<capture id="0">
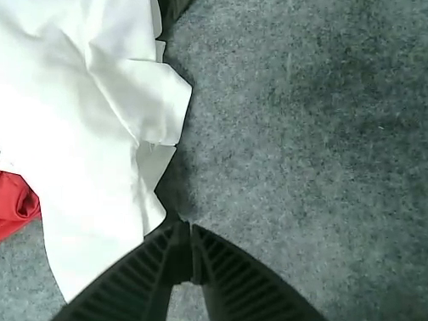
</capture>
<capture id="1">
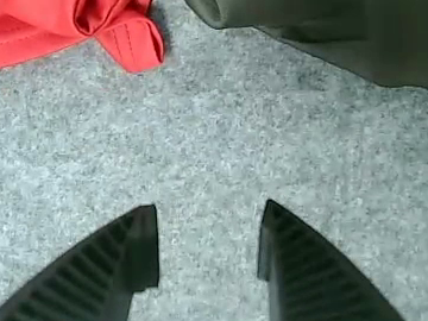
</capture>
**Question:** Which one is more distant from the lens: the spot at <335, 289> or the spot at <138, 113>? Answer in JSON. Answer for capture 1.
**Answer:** {"value": "spot at <138, 113>"}

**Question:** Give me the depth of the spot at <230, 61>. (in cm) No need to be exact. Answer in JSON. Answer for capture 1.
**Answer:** {"value_cm": 22}

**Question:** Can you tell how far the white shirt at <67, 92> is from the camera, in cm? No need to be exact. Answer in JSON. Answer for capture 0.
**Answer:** {"value_cm": 21}

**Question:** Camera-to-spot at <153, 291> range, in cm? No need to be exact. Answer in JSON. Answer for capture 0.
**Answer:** {"value_cm": 10}

